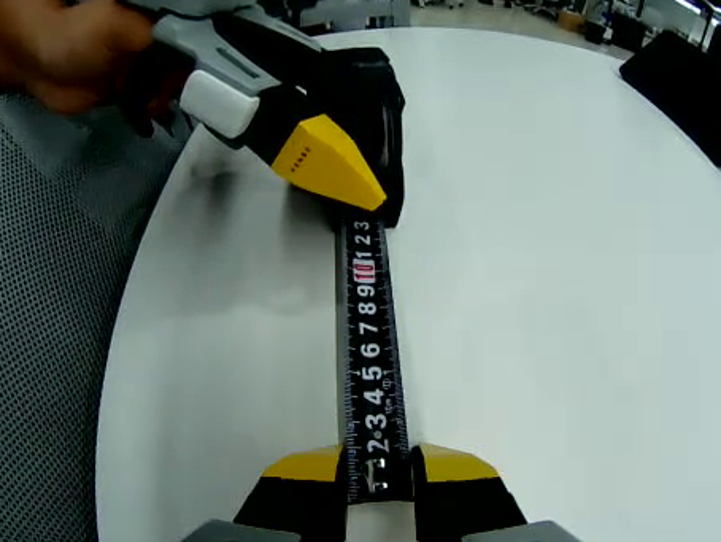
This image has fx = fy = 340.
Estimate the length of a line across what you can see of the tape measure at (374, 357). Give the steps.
Physical size ≈ 2.3 cm
Edge pixels: (342, 360), (399, 356)
Size in the image = √((399 − 342)² + (360 − 356)²) = 57 px
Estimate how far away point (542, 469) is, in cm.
11.4
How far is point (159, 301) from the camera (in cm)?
16.9
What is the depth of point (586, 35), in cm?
263.1
